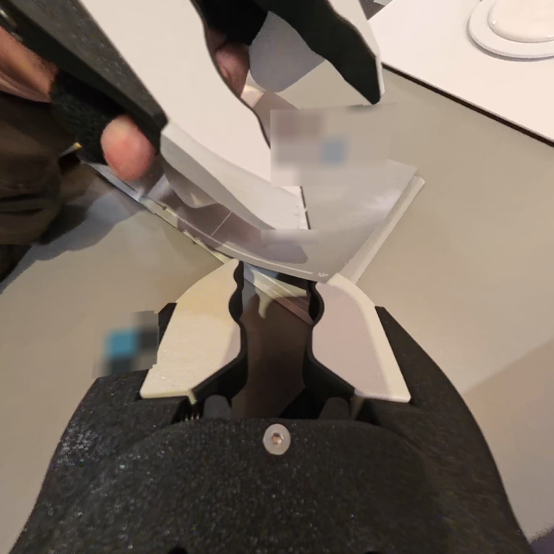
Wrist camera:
Pixel x=462, y=87 appears at a camera distance of 17.3 cm.
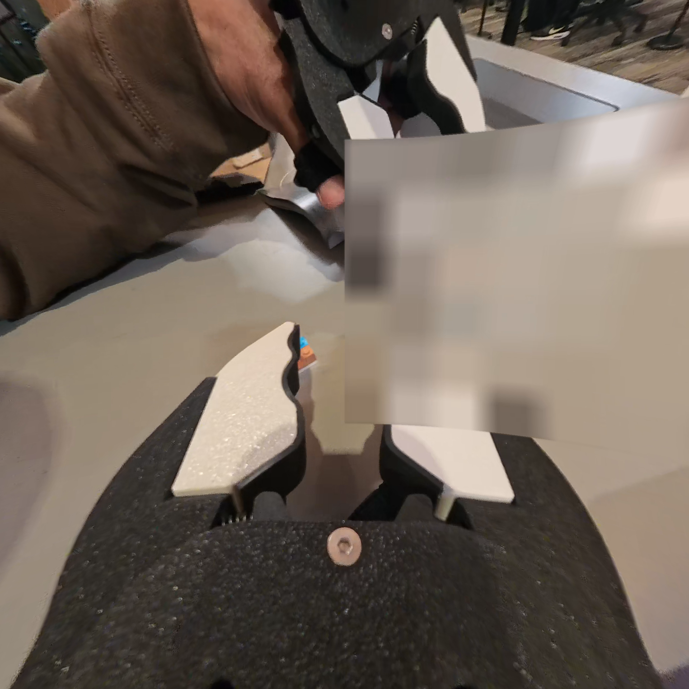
Pixel x=97, y=189 appears at a camera distance of 20.8 cm.
